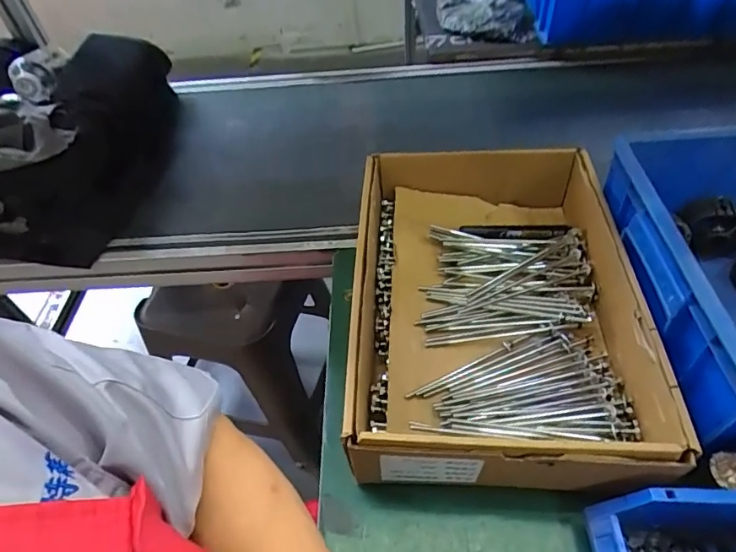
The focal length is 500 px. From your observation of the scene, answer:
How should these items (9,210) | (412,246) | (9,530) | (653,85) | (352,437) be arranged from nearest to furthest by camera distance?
(9,530) → (352,437) → (412,246) → (9,210) → (653,85)

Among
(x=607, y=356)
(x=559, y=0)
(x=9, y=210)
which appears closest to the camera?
(x=607, y=356)

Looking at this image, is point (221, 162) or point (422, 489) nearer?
point (422, 489)

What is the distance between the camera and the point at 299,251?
0.663 meters

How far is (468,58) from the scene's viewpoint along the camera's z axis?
3.381 feet

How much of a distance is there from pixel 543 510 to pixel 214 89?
98.7 centimetres

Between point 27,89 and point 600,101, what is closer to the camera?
point 27,89

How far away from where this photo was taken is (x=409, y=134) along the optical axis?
993 mm

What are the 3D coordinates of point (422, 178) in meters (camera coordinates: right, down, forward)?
(0.070, -0.125, 0.633)

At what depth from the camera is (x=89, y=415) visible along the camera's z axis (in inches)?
8.69

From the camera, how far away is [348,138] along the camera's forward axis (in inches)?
33.75

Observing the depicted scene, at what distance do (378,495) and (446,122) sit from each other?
2.546ft

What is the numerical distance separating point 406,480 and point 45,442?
11.91 inches

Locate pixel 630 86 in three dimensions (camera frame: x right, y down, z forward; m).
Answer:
(0.561, -0.405, 1.060)

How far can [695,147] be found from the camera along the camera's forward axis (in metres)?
0.527

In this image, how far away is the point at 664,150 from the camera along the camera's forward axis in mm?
524

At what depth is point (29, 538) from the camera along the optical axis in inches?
6.73

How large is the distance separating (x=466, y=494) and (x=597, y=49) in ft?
3.004

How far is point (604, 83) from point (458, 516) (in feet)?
3.197

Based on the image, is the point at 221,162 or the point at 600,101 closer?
the point at 221,162

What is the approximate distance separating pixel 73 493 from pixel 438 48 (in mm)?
1039

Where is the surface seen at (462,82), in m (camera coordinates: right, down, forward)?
(0.192, -0.392, 1.003)

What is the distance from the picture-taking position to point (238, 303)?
971 mm
